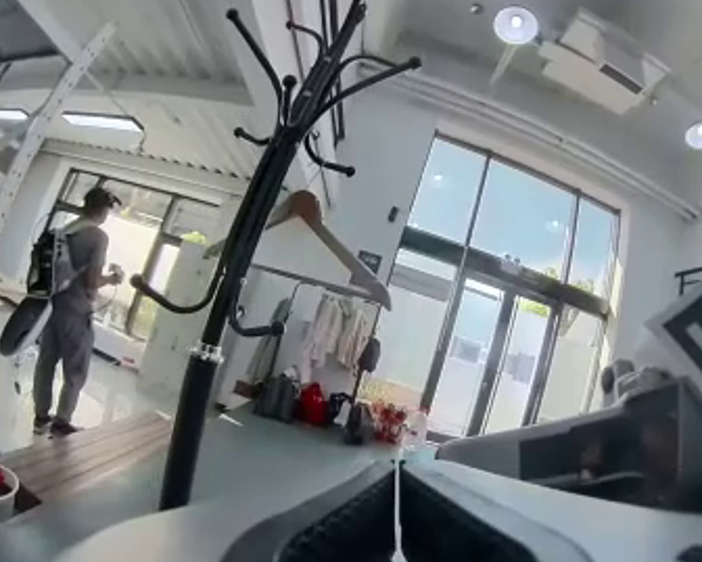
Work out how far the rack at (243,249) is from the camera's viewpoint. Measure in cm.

about 48.2 centimetres

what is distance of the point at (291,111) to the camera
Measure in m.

about 0.520 metres

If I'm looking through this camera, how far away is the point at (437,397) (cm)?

about 377.8 centimetres

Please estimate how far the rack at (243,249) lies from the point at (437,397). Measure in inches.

about 152.0 inches

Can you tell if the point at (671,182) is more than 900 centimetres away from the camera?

no

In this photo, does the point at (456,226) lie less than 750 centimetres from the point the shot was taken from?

yes

